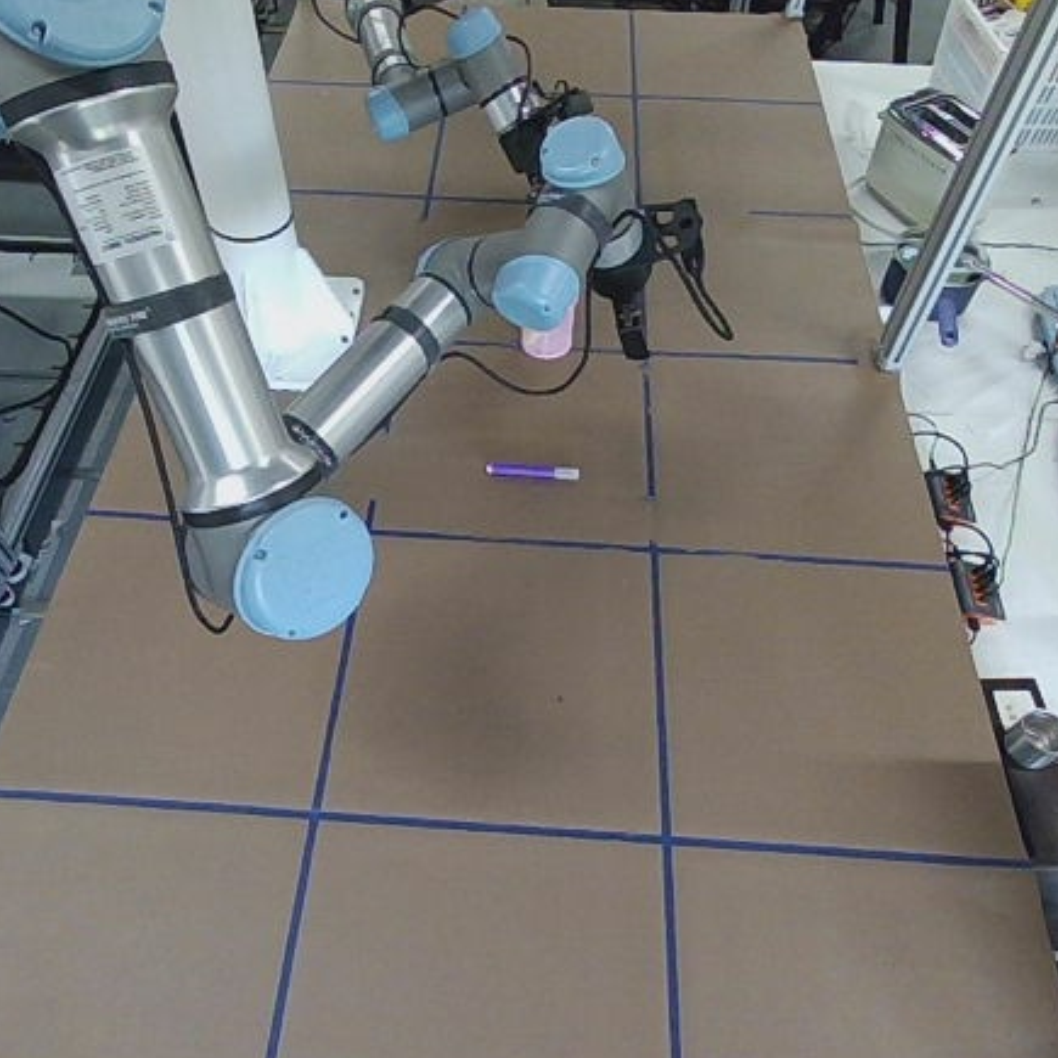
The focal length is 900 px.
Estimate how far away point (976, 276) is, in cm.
163.6
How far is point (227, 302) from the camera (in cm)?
64.9
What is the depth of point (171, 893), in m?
0.97
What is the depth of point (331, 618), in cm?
72.5
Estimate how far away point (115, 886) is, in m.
0.98
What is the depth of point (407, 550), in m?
1.23
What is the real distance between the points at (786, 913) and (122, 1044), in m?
0.69
